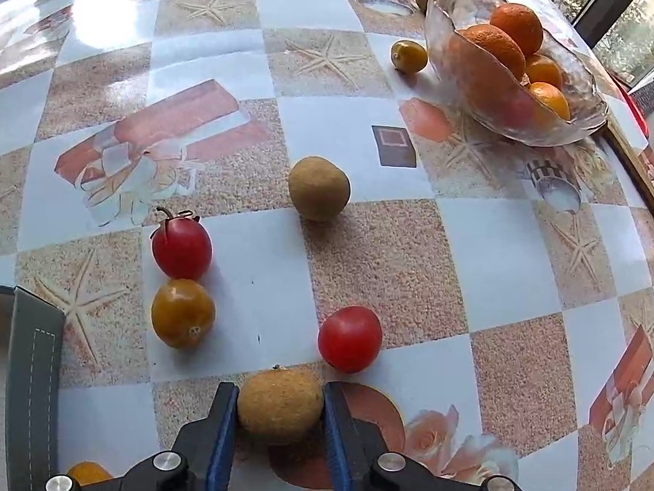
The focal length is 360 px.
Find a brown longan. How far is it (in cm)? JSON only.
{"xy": [280, 407], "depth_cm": 10.7}
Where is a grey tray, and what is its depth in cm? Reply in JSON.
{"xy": [34, 369], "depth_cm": 10.5}
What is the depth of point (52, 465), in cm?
11.0
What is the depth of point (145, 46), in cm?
16.5
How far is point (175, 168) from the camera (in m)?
0.15
